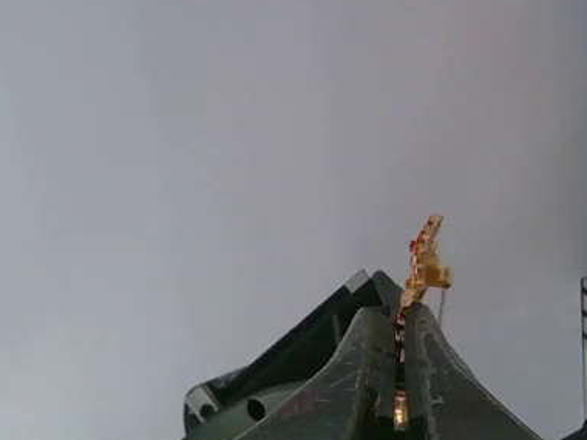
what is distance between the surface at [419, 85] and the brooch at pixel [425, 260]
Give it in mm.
It's about 564 mm.
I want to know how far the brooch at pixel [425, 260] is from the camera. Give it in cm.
16.7 cm or so.
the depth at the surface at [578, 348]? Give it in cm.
The camera is 77.7 cm from the surface at [578, 348].
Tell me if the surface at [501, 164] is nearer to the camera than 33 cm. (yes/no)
No.
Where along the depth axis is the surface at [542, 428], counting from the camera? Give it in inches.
Somewhere near 31.6 in.
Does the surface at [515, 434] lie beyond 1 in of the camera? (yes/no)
Yes.
